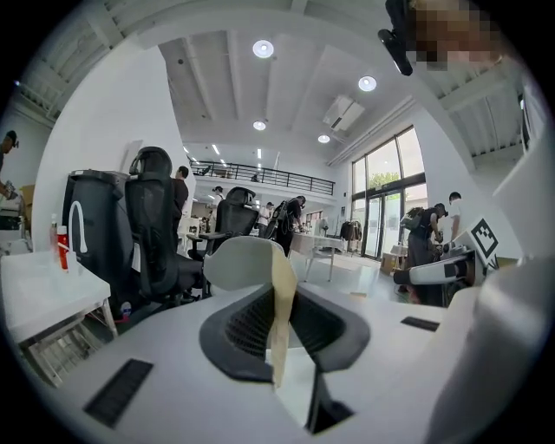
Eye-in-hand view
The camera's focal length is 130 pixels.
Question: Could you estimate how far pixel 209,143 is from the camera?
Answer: Pixel 209,143 is at a depth of 4.90 m.

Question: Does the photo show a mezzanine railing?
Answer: Yes

